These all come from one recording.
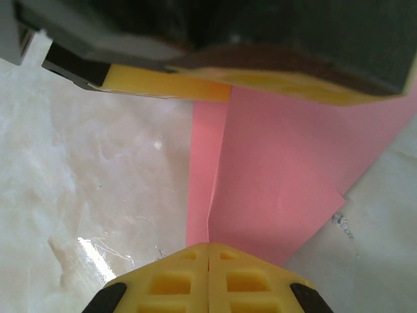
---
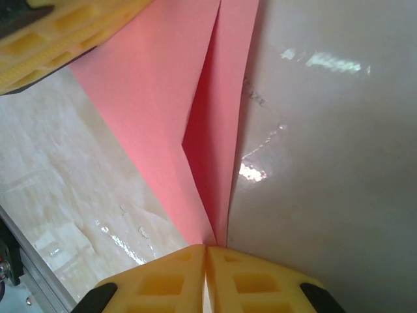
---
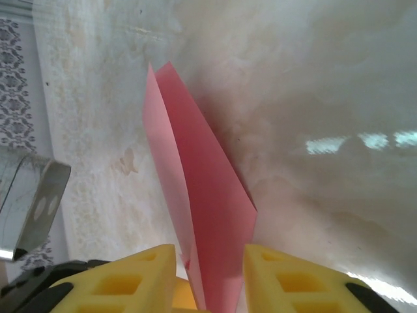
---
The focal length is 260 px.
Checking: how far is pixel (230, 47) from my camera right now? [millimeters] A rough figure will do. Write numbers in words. One hundred thirty-four millimetres
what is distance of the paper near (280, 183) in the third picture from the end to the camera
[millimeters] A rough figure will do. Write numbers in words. One hundred twenty-five millimetres
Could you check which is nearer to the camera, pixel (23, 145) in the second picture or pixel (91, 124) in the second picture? Pixel (91, 124) in the second picture
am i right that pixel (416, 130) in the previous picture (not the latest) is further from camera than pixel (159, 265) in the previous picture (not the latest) No
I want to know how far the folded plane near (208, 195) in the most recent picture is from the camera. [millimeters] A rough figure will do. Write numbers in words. One hundred thirty millimetres
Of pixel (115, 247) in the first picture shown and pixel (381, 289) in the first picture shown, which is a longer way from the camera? Pixel (115, 247) in the first picture shown
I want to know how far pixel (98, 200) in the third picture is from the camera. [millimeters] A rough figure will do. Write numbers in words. Three hundred sixty-four millimetres
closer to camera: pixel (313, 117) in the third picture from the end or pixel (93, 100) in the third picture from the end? Pixel (313, 117) in the third picture from the end
